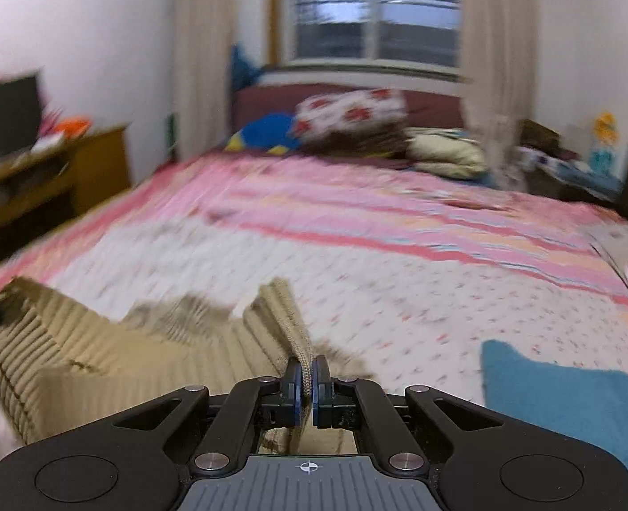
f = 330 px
1. Pick the farther one: the spot at <444, 195> or the spot at <260, 31>.
spot at <260, 31>
2. Estimate the distance between the camera and the spot at <442, 104>. [meters]
1.78
3. Which of the spot at <317, 198> and the spot at <132, 59> is at the greater distance from the camera?
spot at <132, 59>
4. How much distance lies between the spot at <444, 195> and the spot at <317, 198>, point to point? [meters]
0.37
5. i need the depth for the spot at <450, 156>
[meters]
1.46
6. Give me the depth of the spot at <126, 99>. [meters]
1.82
